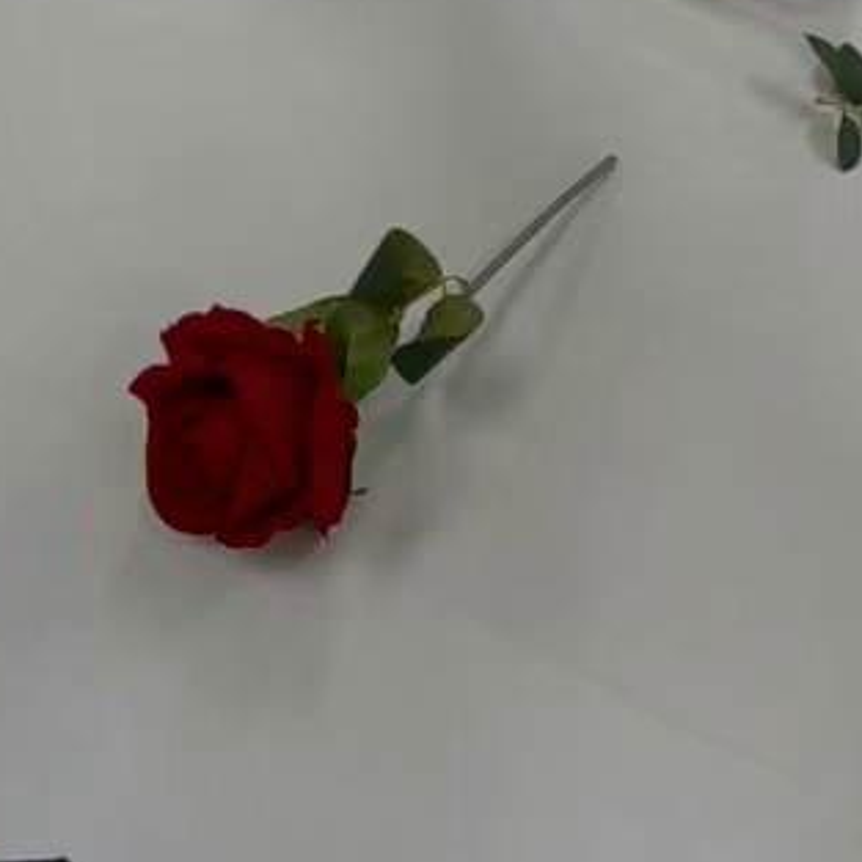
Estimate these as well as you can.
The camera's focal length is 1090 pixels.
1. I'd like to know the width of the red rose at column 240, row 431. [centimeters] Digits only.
6.9
